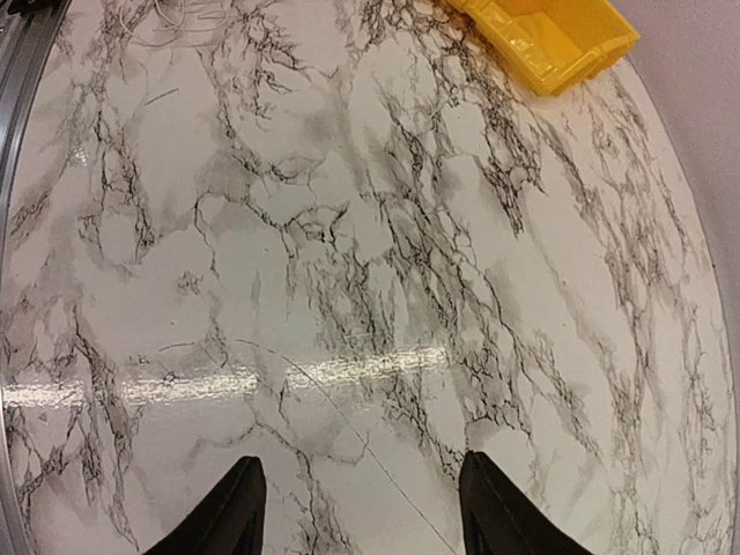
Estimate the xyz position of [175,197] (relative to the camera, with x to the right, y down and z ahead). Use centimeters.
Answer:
(-12.2, -5.1, 24.1)

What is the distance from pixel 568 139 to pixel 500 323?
207mm

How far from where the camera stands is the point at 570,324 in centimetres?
28.4

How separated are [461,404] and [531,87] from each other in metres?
0.289

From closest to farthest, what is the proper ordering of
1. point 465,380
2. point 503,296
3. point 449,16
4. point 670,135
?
1. point 465,380
2. point 503,296
3. point 449,16
4. point 670,135

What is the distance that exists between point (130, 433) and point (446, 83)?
35.8 centimetres

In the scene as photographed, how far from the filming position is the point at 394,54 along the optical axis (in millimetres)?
314

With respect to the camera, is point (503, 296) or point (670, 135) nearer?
point (503, 296)

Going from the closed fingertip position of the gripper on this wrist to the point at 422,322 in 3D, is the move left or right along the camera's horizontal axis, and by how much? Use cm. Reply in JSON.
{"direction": "right", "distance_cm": 3.9}

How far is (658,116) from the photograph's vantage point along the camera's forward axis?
40.6cm

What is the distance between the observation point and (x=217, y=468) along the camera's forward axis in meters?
0.206

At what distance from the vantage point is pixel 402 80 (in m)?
0.308

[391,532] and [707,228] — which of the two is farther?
[707,228]

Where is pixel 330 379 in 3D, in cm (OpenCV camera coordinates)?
(-1.8, 6.4, 23.4)

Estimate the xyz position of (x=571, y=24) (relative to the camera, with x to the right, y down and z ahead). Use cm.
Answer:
(25.8, -30.5, 37.4)

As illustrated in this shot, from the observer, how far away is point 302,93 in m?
0.282

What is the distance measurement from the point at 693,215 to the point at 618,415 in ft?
0.949

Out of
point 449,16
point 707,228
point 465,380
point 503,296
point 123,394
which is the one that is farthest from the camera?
point 707,228

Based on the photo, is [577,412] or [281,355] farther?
[577,412]

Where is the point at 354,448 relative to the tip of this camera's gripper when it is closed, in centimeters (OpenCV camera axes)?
(-0.5, 5.4, 13.3)

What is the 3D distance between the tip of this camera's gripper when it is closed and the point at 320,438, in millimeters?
141

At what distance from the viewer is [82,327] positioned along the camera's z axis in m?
0.206

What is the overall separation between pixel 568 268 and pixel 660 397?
167 mm

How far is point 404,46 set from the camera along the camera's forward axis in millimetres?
320

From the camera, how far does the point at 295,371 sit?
231mm

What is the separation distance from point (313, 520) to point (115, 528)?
12.7cm

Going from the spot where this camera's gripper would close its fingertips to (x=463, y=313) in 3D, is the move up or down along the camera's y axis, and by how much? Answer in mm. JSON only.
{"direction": "up", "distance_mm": 25}
